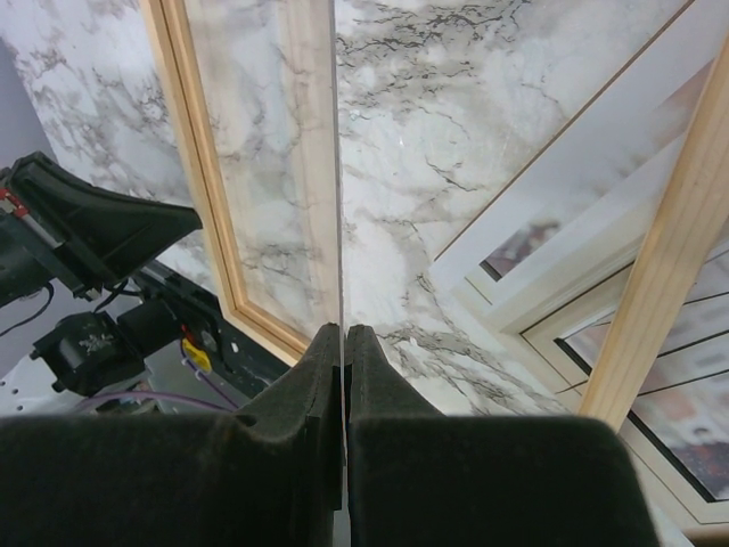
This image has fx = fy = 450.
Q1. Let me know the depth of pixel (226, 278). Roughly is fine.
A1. Approx. 0.41 m.

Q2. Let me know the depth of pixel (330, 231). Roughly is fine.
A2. Approx. 0.30 m.

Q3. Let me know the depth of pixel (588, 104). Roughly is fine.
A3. Approx. 0.16 m.

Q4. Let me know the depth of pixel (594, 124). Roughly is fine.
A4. Approx. 0.16 m.

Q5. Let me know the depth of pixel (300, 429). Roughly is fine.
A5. Approx. 0.06 m.

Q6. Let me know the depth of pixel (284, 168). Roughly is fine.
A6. Approx. 0.30 m.

